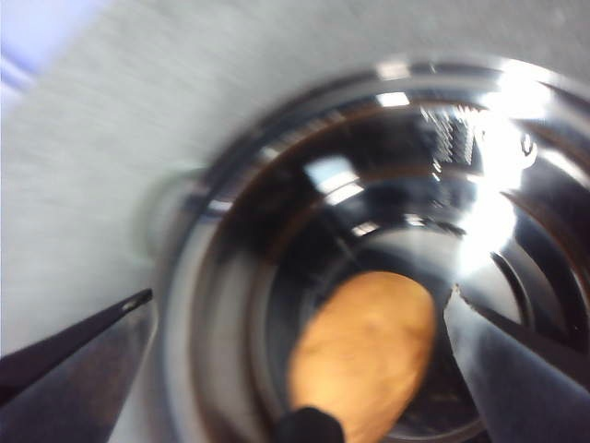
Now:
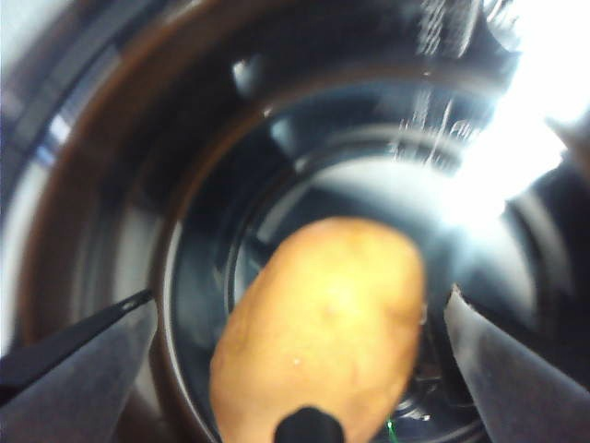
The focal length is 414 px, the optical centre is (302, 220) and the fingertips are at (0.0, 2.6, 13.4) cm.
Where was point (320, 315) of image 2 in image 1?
[364, 329]
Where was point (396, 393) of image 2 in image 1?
[411, 382]
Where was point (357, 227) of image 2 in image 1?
[390, 277]
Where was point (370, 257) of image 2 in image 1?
[397, 295]
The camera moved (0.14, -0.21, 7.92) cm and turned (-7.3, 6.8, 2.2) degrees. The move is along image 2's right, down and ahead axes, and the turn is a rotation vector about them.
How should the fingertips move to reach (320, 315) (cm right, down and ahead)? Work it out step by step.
Same point in image 1: (364, 329)
Lens distortion: small
Without the rotation = (364, 329) rotated by (7.3, -6.8, -2.2) degrees = (316, 272)
Shift in y = 272 − 315 = -43 px
Pixels from centre = 272 − 220 = 52 px
Depth = (focal length × move down − pixels from centre × move ahead) / shift = (414 × (-0.21) − 52 × 7.92) / (-43) = (-86.94 − 411.84) / (-43) = -498.78 / (-43) = 11.6 cm
Right of the camera = (x − centre x) × depth / focal length = (320 − 302) × 11.6 / 414 = 0.5 cm
Down from the camera = (y − centre y) × depth / focal length = (315 − 220) × 11.6 / 414 = 2.7 cm
From the fingertips = (right, down, depth) − fingertips = (0.5, 2.7, 11.6) − (0.0, 2.6, 13.4) = (0.5, 0.1, -1.8) cm
Between the fingers? yes
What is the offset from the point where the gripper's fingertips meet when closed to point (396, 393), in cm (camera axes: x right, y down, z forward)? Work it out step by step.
Same point in image 1: (411, 382)
Lens distortion: small
Without the rotation = (411, 382) rotated by (7.3, -6.8, -2.2) degrees = (361, 318)
Shift in y = 318 − 393 = -75 px
Pixels from centre = 318 − 220 = 98 px
Depth = (focal length × move down − pixels from centre × move ahead) / shift = (414 × (-0.21) − 98 × 7.92) / (-75) = (-86.94 − 776.16) / (-75) = -863.1 / (-75) = 11.5 cm
Right of the camera = (x − centre x) × depth / focal length = (396 − 302) × 11.5 / 414 = 2.6 cm
Down from the camera = (y − centre y) × depth / focal length = (393 − 220) × 11.5 / 414 = 4.8 cm
From the fingertips = (right, down, depth) − fingertips = (2.6, 4.8, 11.5) − (0.0, 2.6, 13.4) = (2.6, 2.2, -1.9) cm
Between the fingers? maybe
